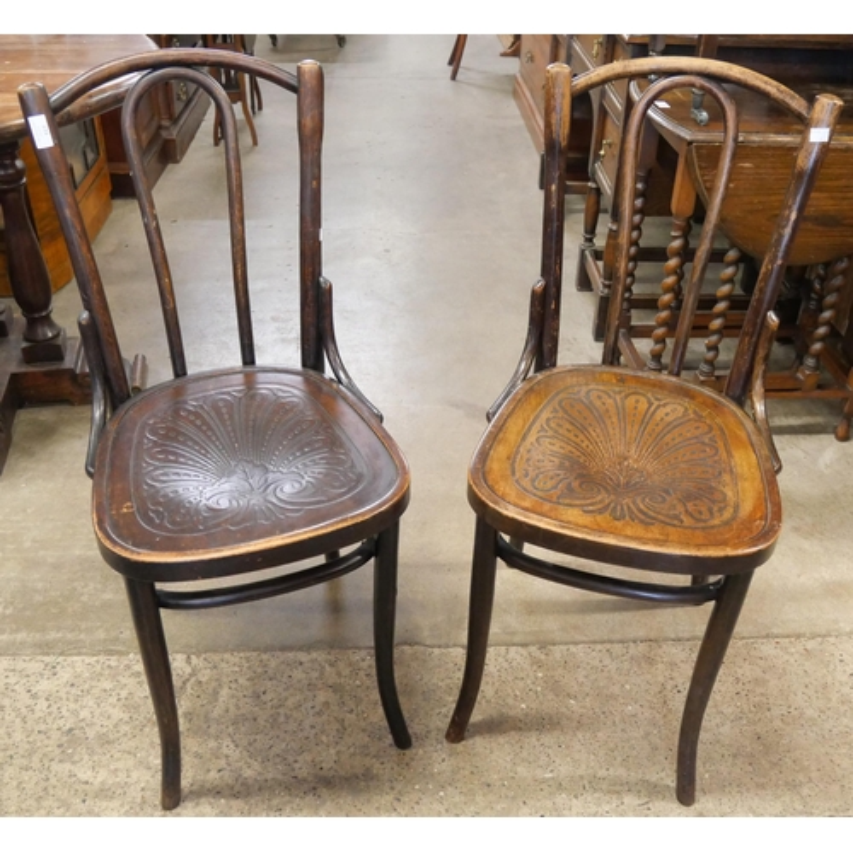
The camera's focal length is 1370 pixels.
Report the depth value at the dark bentwood chair near 226,423. (Unit: feet)
6 feet
the spot at 243,560 or the spot at 98,601 nearer to camera
The spot at 243,560
Report the depth value at the chair back hoop near 132,99. (Unit: feet)
6 feet
Given 9.1 feet, is the chair leg near 707,679 nearer the camera than that?
Yep
Say whether the spot at 246,538 is located less than 3 feet from the camera that shot this.
Nope
Camera distance of the spot at 347,444 (feet)?
6 feet
